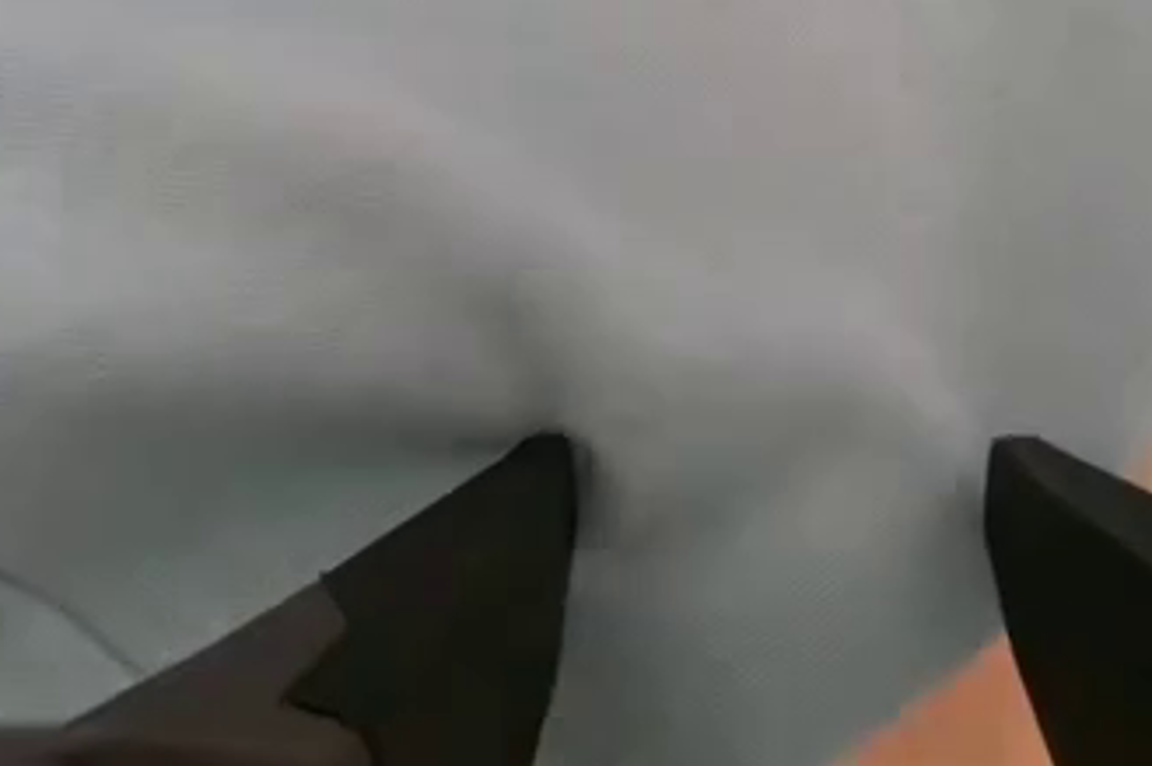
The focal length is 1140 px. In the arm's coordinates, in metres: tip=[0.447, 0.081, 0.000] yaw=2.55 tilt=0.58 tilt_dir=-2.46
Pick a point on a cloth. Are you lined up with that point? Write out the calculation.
Cloth: at (299, 71)
Going straight down, the gripper lands at: (783, 494)
Gap right in the picture ≈ -0.048 m
Gap up in the picture ≈ 0.041 m
Picture right, in the arm's axes = (cos(yaw), sin(yaw)) = (cos(2.55), sin(2.55)) = (-0.830, 0.558)
Picture up, in the arm's axes = (-sin(yaw), cos(yaw)) = (-0.558, -0.830)
Move = gap right * picture right + gap up * picture up = -0.048 * (-0.830, 0.558) + 0.041 * (-0.558, -0.830) = (0.017, -0.061) m
Target = tip + move = (0.447, 0.081) + (0.017, -0.061) = (0.464, 0.020) m
Distance to move = sqrt(0.017^2 + (-0.061)^2) = 0.063 m
Lined up (within 0.02 m)? 0.063 >= 0.02, so no
